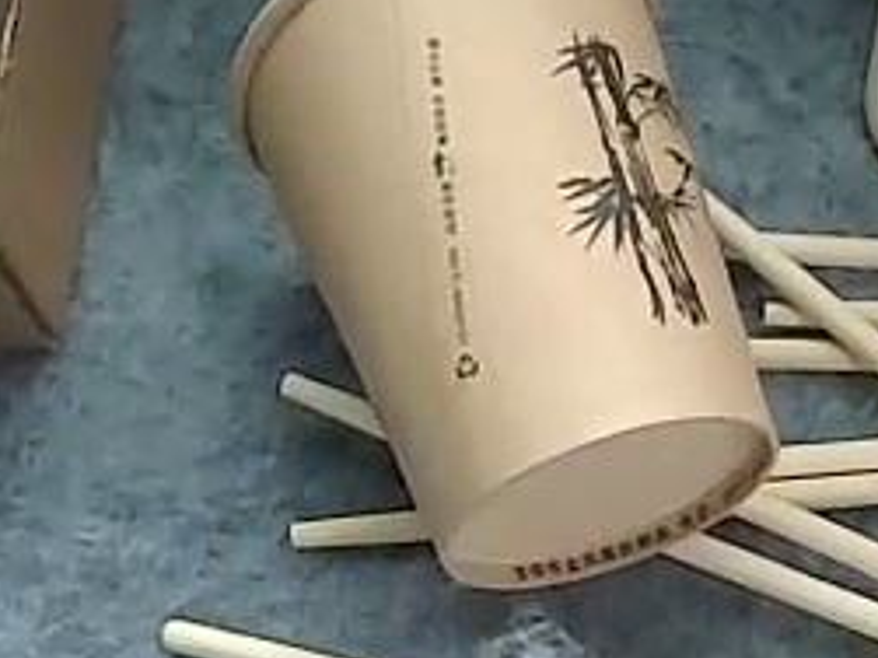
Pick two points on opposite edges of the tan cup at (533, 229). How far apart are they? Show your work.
Actual size ≈ 5.9 cm
Endpoints: (326, 298), (697, 175)
Apparent size = √((697 - 326)² + (298 - 175)²) = 391 px
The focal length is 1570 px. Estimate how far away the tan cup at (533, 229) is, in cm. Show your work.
Depth = focal length × actual size / apparent size = 1570 × 5.9 / 391 = 23.7 cm
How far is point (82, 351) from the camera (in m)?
0.299
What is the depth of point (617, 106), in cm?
23.1
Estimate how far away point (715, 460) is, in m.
0.237
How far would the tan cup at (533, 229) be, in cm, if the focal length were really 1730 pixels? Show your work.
Depth = focal length × actual size / apparent size = 1730 × 5.9 / 391 = 26.1 cm
